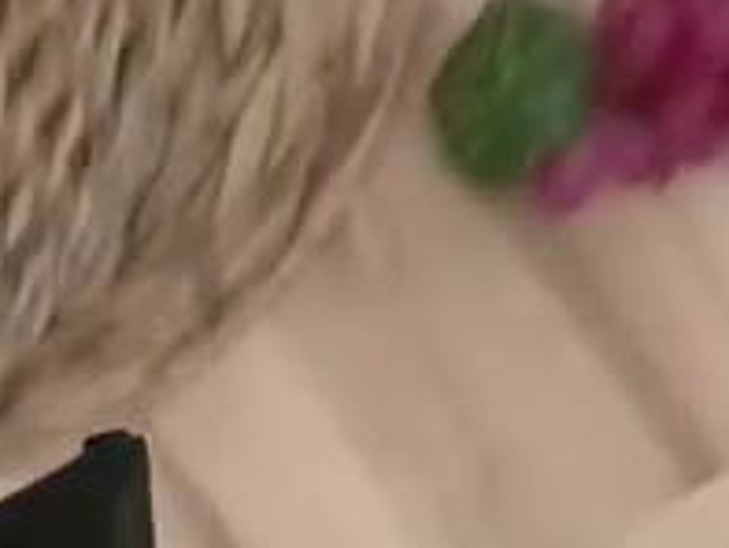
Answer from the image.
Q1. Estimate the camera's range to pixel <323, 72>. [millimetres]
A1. 341

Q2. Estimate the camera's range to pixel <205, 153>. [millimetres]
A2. 343

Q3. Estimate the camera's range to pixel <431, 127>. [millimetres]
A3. 355

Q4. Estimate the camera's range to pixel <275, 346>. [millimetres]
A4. 361

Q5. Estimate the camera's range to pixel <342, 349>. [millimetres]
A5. 360

